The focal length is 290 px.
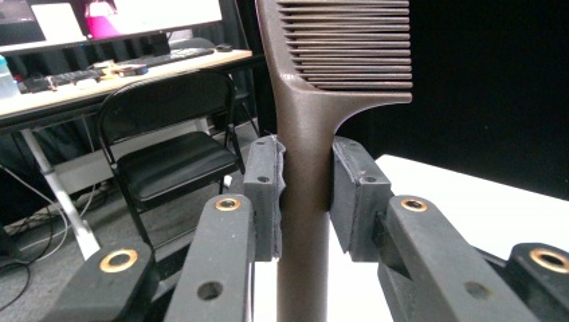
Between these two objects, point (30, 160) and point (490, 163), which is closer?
point (490, 163)

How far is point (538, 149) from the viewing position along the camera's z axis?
634 millimetres

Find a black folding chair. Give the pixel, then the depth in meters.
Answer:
[171,154], 1.149 meters

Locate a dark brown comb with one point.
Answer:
(305, 167)

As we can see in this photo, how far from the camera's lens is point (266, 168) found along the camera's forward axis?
0.086 m

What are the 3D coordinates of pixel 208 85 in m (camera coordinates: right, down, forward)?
(-0.246, -0.246, 0.941)

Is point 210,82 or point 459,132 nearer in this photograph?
point 459,132

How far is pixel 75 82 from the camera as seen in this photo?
1.004 m

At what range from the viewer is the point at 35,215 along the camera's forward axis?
1.476 metres

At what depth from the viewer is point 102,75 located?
108.0cm

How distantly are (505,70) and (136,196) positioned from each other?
1.063 metres

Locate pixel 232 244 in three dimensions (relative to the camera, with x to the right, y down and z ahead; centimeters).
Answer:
(-1.1, 1.7, 6.1)

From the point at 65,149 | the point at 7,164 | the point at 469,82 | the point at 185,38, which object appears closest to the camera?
the point at 469,82

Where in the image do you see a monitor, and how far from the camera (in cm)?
[126, 16], 127.5 cm

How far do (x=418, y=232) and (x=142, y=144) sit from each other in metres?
1.477

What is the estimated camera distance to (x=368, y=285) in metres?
0.300

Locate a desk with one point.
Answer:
(114, 77)

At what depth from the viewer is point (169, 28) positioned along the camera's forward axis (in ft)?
4.547

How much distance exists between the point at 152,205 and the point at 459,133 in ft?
3.072

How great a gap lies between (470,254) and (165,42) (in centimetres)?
163.1

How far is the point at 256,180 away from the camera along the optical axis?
0.079m
